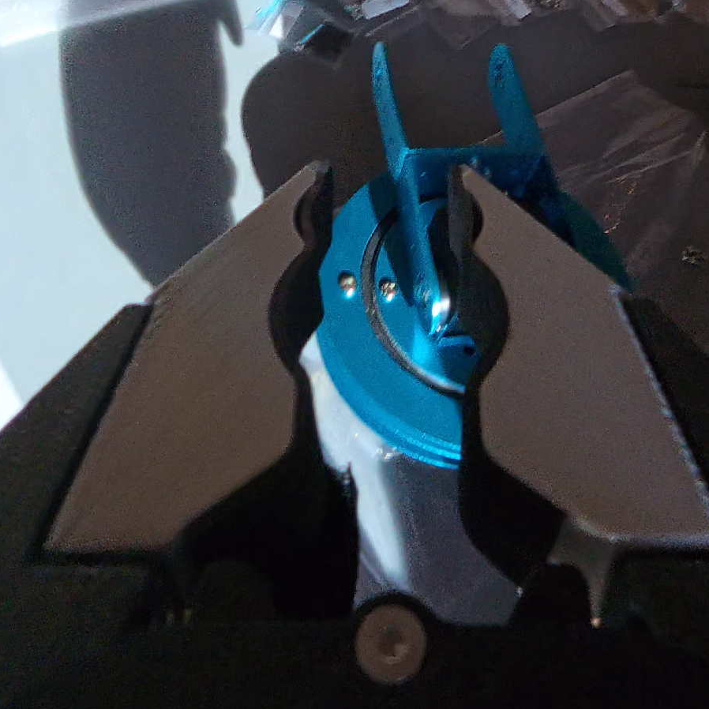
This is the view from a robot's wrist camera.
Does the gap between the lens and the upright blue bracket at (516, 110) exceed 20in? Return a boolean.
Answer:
false
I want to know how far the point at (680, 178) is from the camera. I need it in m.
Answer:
0.347m
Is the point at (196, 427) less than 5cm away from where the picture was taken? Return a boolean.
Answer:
false
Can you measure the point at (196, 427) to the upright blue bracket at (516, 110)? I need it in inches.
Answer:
8.3in
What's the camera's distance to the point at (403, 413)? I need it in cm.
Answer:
21.5cm
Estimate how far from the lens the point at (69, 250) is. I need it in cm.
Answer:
30.1cm
